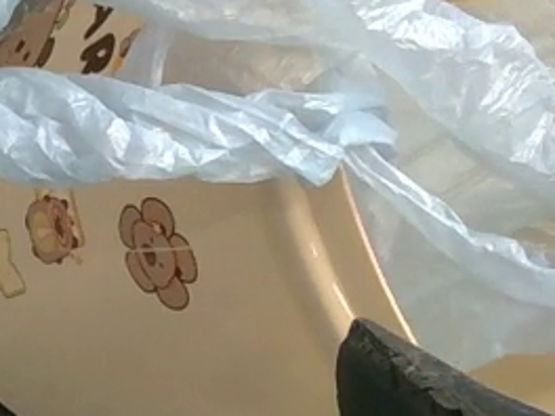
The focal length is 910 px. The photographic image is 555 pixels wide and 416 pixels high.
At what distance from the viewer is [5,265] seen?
0.30 meters

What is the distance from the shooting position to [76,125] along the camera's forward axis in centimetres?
16.0

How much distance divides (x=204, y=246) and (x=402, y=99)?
6.3 centimetres

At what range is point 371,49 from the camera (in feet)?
0.58

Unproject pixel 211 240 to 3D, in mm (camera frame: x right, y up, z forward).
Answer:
(-17, -8, 227)

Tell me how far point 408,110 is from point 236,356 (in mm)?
83

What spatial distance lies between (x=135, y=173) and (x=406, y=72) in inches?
2.31

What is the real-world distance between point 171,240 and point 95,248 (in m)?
0.04

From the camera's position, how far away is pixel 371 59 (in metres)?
0.18

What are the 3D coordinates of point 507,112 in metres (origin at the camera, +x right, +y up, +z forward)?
(0.048, 0.020, 0.206)

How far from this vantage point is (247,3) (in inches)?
6.63

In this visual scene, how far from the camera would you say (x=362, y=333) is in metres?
0.14

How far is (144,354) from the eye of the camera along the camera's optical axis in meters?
0.27

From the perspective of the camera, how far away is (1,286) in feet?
1.02

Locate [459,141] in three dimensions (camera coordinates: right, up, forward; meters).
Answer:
(0.037, 0.014, 0.204)

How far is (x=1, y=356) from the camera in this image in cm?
33.3
